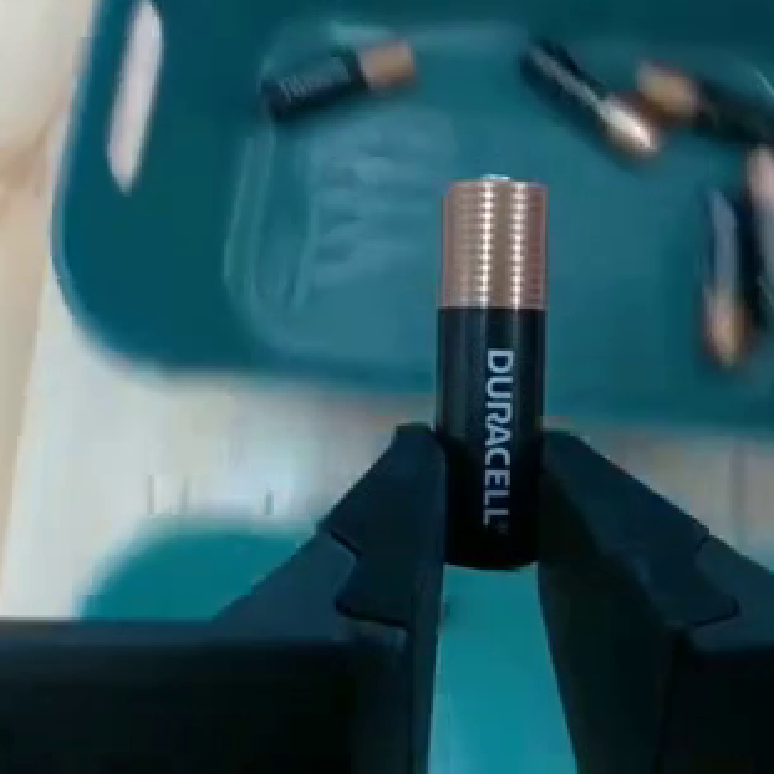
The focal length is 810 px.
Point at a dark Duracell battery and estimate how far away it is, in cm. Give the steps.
Position in the image: (496, 205)
Opposite edges: (484, 568), (496, 178)
Size in the image = sqrt((496 - 484)**2 + (568 - 178)**2) = 390 px
Physical size ~ 4.8 cm
Depth = focal length * physical size / size in the image = 810 * 4.8 / 390 = 10.0 cm
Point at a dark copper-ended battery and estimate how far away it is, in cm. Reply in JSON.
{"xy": [690, 100], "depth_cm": 24.4}
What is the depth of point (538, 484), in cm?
9.6
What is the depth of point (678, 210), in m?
0.248
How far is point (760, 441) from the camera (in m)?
0.238
